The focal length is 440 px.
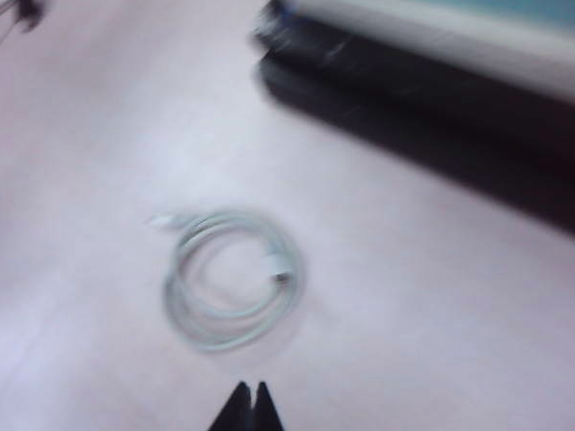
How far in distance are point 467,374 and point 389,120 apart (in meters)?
0.124

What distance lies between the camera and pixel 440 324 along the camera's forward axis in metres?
0.203

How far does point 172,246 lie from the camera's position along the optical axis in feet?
0.910

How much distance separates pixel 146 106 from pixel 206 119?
58 millimetres

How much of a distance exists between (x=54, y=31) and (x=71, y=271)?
0.799 feet

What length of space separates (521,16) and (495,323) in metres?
0.126

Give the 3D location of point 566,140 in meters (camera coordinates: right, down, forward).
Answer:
(0.108, -0.029, 0.169)

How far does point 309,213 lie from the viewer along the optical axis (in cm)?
24.9

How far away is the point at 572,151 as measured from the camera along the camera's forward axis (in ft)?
0.553

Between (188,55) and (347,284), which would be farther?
(188,55)

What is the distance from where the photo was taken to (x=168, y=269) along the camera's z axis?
27.2cm

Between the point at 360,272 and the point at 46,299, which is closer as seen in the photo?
the point at 360,272

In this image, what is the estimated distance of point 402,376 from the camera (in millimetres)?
202

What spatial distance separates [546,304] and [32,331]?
30.5 cm

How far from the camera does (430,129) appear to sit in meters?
0.207

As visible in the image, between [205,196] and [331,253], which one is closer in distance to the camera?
[331,253]

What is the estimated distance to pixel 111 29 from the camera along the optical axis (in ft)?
1.241

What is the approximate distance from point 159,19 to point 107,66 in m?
0.057

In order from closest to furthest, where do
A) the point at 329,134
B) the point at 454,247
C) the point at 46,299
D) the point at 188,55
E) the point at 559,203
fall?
the point at 559,203
the point at 454,247
the point at 329,134
the point at 46,299
the point at 188,55

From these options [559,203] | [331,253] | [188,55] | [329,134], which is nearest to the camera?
[559,203]

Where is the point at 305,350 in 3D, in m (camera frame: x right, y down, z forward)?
(0.009, 0.069, 0.223)

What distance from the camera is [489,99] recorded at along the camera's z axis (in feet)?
0.603

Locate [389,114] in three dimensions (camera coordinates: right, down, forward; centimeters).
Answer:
(5.1, -5.0, 21.7)
